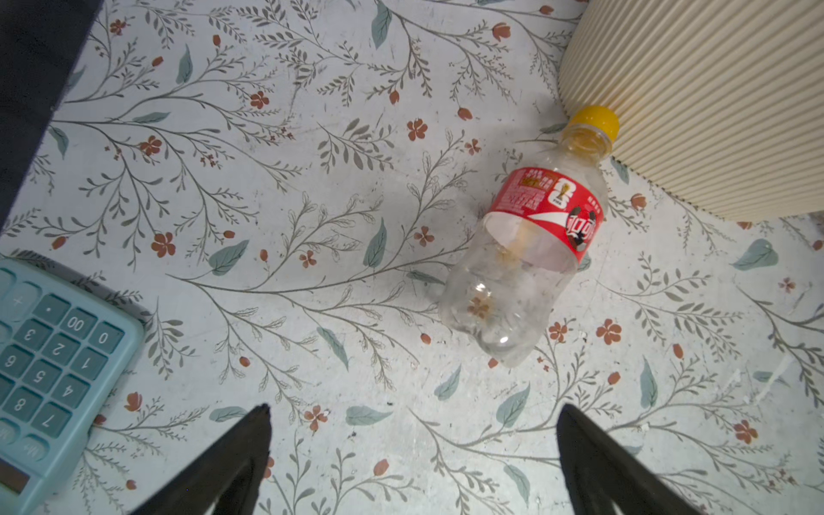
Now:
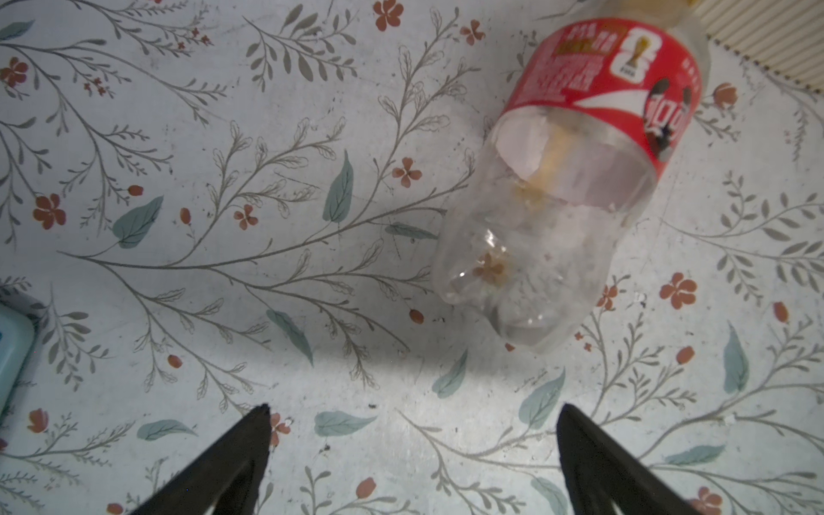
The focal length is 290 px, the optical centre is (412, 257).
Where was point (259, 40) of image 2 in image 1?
[328, 139]
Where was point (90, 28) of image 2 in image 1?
[209, 121]
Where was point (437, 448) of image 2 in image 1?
[436, 438]
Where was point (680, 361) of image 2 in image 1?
[610, 382]
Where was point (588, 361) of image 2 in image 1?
[546, 378]
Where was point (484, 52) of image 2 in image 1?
[480, 160]
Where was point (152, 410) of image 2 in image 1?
[223, 398]
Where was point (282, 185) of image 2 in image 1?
[335, 238]
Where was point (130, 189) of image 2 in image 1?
[225, 233]
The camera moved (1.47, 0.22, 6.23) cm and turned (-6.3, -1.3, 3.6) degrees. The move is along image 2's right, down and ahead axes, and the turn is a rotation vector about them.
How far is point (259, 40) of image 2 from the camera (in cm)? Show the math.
Same point in image 1: (328, 139)
Lens distortion: small, but non-square pixels can throw off triangulation
Estimated depth ≈ 15.4 cm
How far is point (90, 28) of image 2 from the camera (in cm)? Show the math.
Same point in image 1: (209, 121)
Lens distortion: small, but non-square pixels can throw off triangulation
Estimated depth ≈ 15.8 cm
